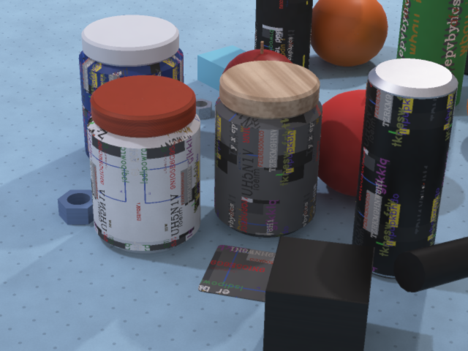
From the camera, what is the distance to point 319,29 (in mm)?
869

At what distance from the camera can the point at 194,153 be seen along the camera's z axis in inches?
23.29

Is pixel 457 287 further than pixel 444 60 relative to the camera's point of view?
No

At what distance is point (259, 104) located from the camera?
1.900ft

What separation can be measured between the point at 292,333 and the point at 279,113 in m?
0.151

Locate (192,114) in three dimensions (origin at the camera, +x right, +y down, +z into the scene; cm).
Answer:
(-2.6, -3.9, 58.4)

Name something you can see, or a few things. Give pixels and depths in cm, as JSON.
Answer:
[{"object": "jar", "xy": [145, 163], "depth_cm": 57.1}, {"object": "can", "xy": [403, 158], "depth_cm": 54.4}]

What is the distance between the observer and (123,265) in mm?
599

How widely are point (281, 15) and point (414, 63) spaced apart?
29.4 centimetres

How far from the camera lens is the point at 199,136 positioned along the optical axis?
0.596 meters

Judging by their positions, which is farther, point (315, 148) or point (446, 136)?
point (315, 148)

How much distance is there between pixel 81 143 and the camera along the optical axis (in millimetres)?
749

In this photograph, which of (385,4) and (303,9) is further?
(385,4)

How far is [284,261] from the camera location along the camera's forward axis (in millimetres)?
510

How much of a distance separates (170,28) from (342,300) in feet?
0.957

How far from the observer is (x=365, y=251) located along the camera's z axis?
0.520 metres

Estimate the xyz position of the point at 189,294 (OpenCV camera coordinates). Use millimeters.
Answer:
(-28, 74, 573)

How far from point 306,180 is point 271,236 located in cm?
4.6
